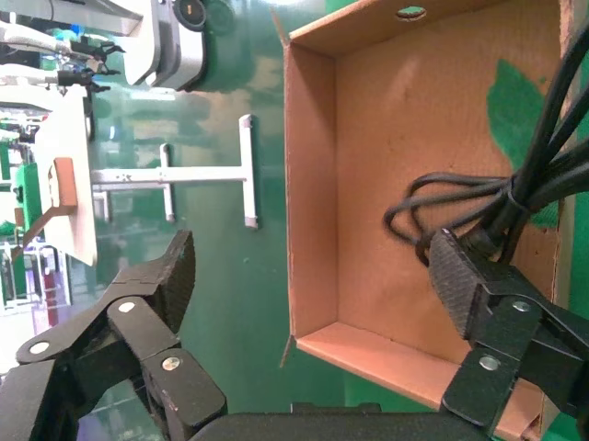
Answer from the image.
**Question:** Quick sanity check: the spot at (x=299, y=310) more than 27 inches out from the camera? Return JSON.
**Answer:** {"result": false}

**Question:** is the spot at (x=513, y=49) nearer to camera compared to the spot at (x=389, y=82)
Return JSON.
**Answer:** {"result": true}

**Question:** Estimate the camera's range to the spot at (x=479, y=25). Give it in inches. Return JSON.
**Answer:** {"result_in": 9.8}

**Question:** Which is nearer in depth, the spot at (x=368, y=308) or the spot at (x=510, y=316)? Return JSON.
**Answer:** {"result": "spot at (x=510, y=316)"}

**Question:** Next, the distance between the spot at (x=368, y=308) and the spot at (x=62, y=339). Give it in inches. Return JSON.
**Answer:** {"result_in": 10.8}

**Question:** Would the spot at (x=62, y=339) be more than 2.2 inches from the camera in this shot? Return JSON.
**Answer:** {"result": true}

